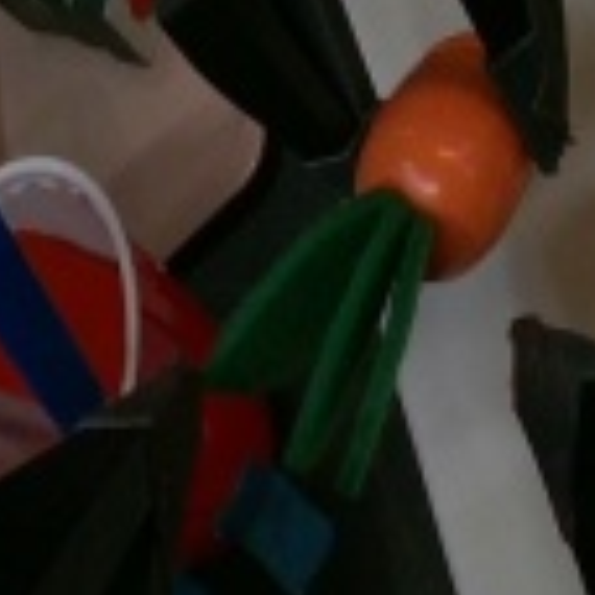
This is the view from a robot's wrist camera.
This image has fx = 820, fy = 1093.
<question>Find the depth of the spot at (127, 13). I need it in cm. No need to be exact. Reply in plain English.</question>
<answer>The spot at (127, 13) sits 37 cm from the camera.</answer>
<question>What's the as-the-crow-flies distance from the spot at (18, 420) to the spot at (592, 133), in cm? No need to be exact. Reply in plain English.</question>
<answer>From the spot at (18, 420) to the spot at (592, 133) it is 21 cm.</answer>
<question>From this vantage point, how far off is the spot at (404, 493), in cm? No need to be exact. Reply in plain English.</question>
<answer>In this image, the depth of the spot at (404, 493) is roughly 29 cm.</answer>
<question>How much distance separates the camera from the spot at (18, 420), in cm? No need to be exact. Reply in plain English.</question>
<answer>The range from the camera to the spot at (18, 420) is 29 cm.</answer>
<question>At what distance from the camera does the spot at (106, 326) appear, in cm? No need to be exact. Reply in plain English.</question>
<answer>The spot at (106, 326) sits 29 cm from the camera.</answer>
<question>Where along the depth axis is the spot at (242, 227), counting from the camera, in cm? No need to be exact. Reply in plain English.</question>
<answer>The spot at (242, 227) lies at roughly 34 cm from the camera.</answer>
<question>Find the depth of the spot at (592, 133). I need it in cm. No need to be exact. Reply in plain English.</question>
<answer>The scene depth at the spot at (592, 133) is 28 cm.</answer>
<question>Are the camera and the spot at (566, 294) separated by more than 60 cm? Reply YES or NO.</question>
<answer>NO.</answer>
